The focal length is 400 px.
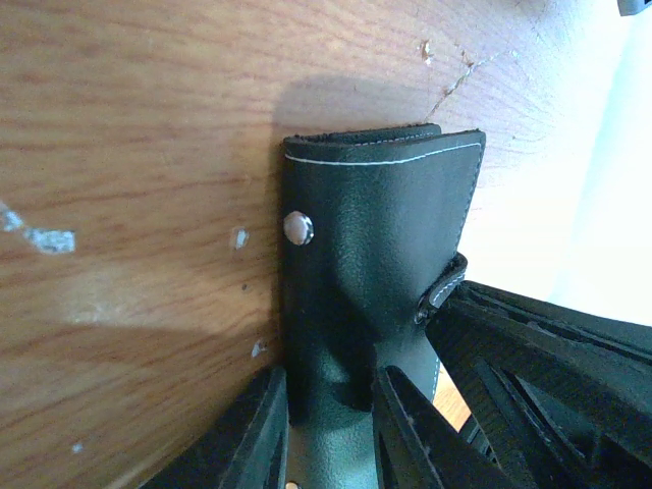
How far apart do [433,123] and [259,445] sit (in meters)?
0.10

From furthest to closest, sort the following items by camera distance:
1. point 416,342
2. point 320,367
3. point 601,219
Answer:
point 601,219 → point 416,342 → point 320,367

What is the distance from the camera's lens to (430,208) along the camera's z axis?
100mm

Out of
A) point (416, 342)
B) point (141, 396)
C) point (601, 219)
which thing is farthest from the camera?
point (601, 219)

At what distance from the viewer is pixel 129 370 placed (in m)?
0.07

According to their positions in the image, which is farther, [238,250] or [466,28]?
[466,28]

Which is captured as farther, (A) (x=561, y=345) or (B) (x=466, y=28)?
(B) (x=466, y=28)

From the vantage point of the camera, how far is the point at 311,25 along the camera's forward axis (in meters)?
0.08

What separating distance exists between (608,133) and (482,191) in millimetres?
520

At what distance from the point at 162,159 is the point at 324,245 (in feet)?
0.11

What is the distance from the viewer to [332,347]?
0.286 feet

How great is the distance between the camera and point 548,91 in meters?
0.25

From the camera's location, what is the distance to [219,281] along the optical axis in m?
0.07

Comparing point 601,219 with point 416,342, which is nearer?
point 416,342

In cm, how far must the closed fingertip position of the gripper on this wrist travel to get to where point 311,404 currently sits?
0.5

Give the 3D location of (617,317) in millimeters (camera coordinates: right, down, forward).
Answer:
(451, 109, 602)

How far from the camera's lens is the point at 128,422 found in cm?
6.7

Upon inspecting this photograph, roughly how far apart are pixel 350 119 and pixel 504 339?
63 millimetres

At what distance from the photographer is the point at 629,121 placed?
1.804 feet

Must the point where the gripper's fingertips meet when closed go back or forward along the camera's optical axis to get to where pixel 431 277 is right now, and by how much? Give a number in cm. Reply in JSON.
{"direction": "forward", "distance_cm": 2.1}

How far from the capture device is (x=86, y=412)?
0.06 m

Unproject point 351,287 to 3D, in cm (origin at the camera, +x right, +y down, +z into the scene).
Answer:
(0.6, 0.9, 8.3)

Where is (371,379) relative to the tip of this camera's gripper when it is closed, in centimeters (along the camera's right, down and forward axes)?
(1.0, -0.3, 0.1)

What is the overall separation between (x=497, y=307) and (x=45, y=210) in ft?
0.32

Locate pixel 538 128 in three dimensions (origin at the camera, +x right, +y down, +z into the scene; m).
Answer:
(0.137, -0.074, 0.251)

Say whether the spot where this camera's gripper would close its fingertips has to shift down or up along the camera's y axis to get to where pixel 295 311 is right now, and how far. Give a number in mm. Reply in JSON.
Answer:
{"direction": "up", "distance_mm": 21}

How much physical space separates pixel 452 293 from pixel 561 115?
262mm
